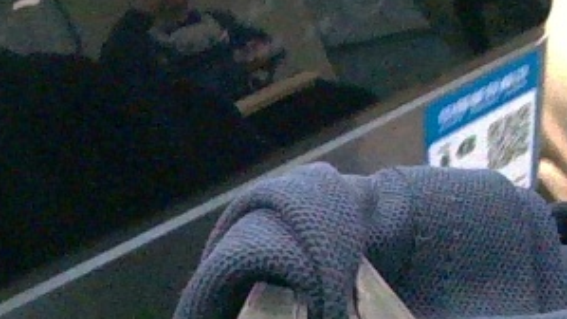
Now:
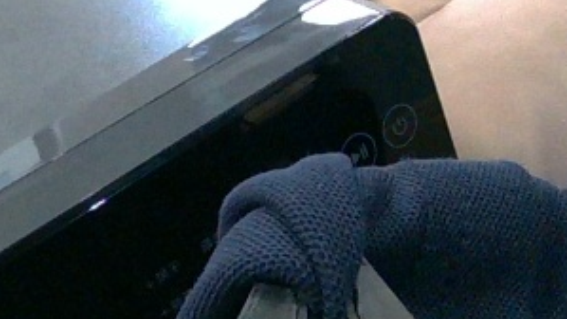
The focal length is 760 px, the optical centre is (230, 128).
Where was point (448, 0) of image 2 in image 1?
out of view
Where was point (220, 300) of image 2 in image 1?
on the gripper
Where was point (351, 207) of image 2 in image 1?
on the gripper
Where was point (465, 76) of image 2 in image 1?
out of view
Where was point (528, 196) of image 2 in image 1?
on the gripper
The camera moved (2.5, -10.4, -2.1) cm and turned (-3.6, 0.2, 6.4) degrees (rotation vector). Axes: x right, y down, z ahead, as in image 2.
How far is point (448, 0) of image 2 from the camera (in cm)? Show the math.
Match in image 1: out of view, so can't triangulate
Depth by eye ≈ 59.2 cm
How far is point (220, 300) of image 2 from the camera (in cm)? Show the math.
Match in image 1: it moves with the camera, so can't triangulate
Depth by eye ≈ 8.9 cm
